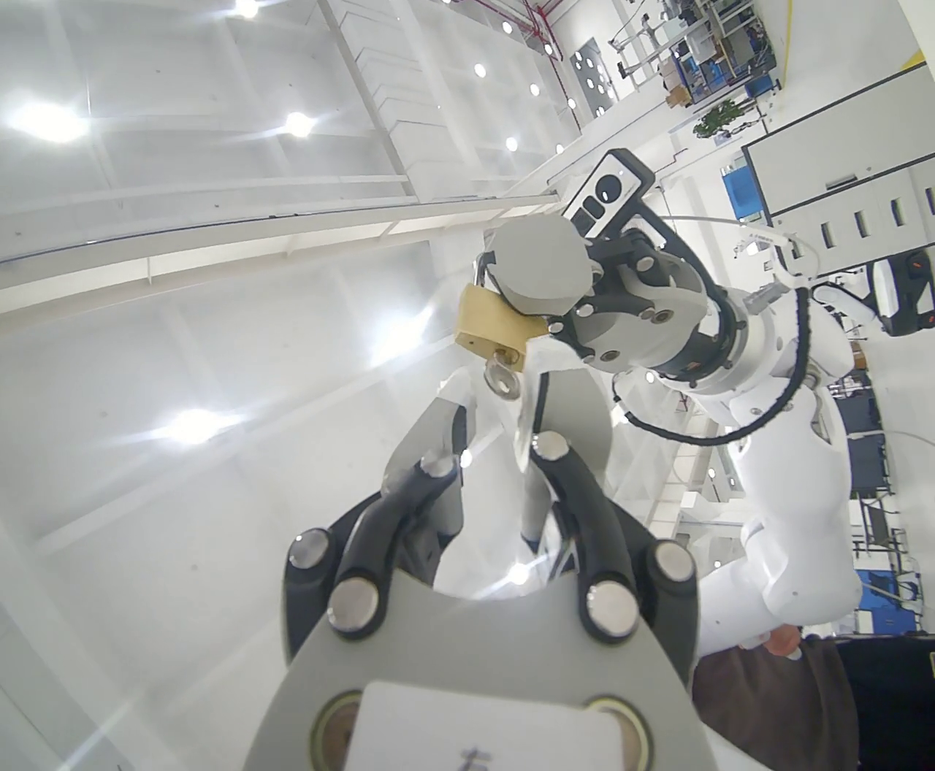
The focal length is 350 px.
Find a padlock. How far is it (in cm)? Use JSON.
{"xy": [497, 329], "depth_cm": 15.2}
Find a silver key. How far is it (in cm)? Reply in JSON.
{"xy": [503, 382], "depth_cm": 14.8}
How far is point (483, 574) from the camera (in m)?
3.306
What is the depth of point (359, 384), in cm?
300.4
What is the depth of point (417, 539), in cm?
8.4
